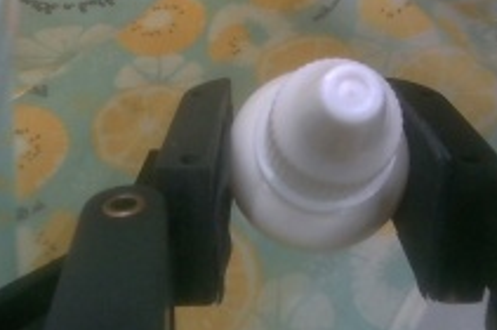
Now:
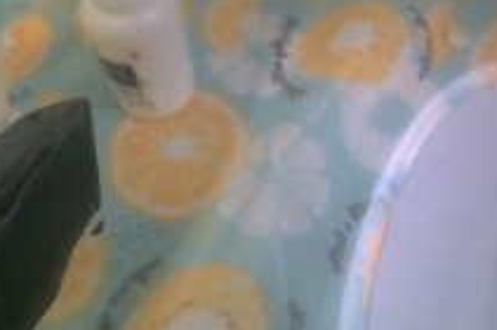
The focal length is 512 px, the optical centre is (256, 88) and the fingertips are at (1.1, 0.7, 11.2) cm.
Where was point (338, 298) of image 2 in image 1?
out of view
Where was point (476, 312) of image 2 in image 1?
out of view
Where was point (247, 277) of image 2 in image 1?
out of view
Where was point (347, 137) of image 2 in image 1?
[356, 295]
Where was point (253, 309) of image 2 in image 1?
out of view
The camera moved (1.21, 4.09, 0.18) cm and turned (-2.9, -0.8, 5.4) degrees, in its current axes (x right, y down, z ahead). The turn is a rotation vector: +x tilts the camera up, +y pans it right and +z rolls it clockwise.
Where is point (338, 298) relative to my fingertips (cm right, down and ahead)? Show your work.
Same point in image 1: out of view, so can't triangulate
Depth ≈ 14.6 cm
Right of the camera = (x − centre x) × depth / focal length = (338 − 256) × 14.6 / 512 = 2.3 cm
Down from the camera = (y − centre y) × depth / focal length = (298 − 88) × 14.6 / 512 = 6.0 cm
Offset = (right, down, depth) − fingertips = (2.3, 6.0, 14.6) − (1.1, 0.7, 11.2) = (1.2, 5.3, 3.4) cm
If I closed now, would that point be between the fingertips? no
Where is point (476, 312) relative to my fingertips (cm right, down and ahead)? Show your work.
Same point in image 1: out of view, so can't triangulate
Depth ≈ 15.2 cm
Right of the camera = (x − centre x) × depth / focal length = (476 − 256) × 15.2 / 512 = 6.5 cm
Down from the camera = (y − centre y) × depth / focal length = (312 − 88) × 15.2 / 512 = 6.6 cm
Offset = (right, down, depth) − fingertips = (6.5, 6.6, 15.2) − (1.1, 0.7, 11.2) = (5.4, 5.9, 4.0) cm
If I closed now, would that point be between the fingertips? no
